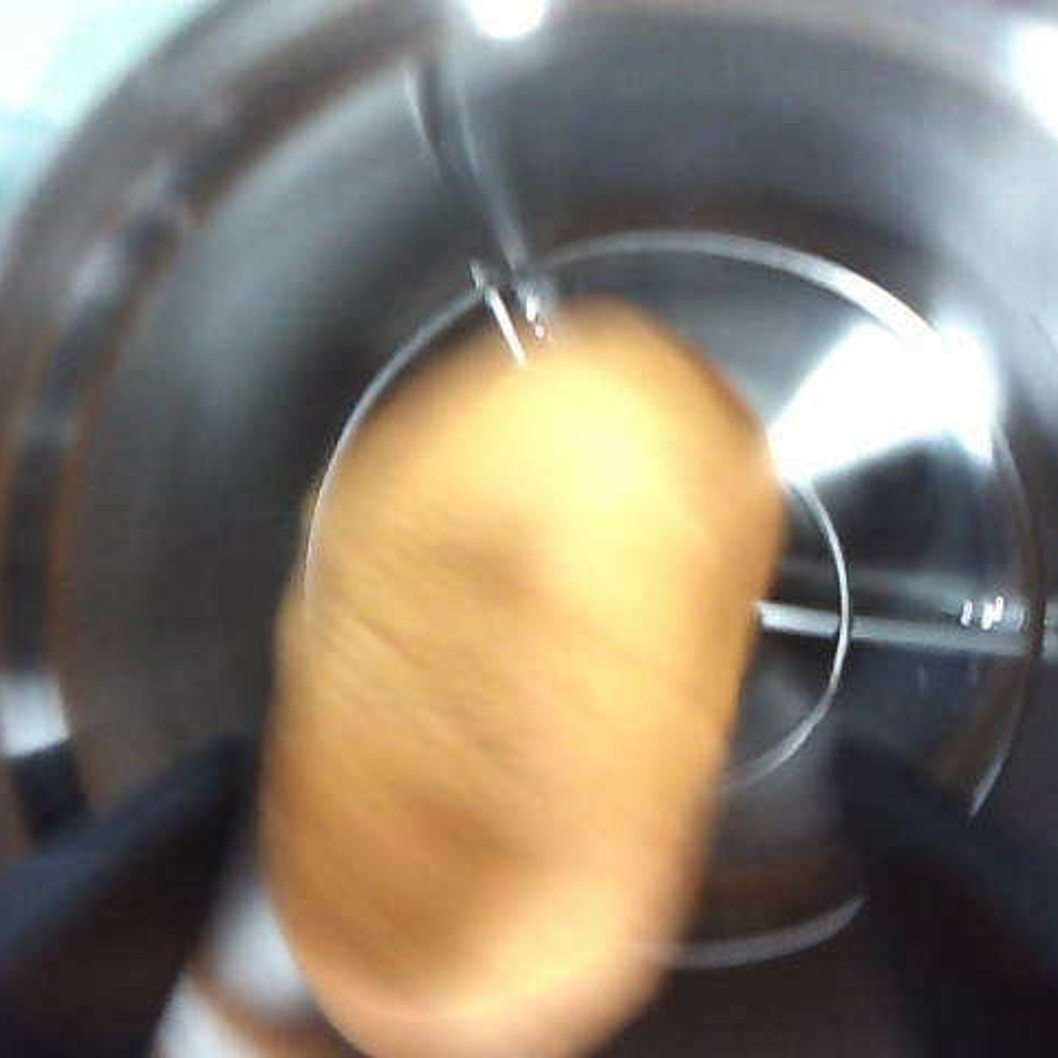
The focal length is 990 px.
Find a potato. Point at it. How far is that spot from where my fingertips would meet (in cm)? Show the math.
Where the fingertips would meet: at (543, 764), depth ≈ 12.3 cm
Potato: at (514, 629), depth ≈ 9.9 cm
Forward = object depth − fingertip depth = 9.9 − 12.3 = -2.4 cm
Right of the fingertips ≈ -0.3 cm
Down from the fingertips ≈ -1.9 cm
Distance = √(forward² + right² + down²) = √((-2.4)² + (-0.3)² + (-1.9)²) = 3.1 cm
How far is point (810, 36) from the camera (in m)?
0.118
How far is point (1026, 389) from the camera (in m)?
0.135
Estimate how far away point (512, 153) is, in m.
0.130
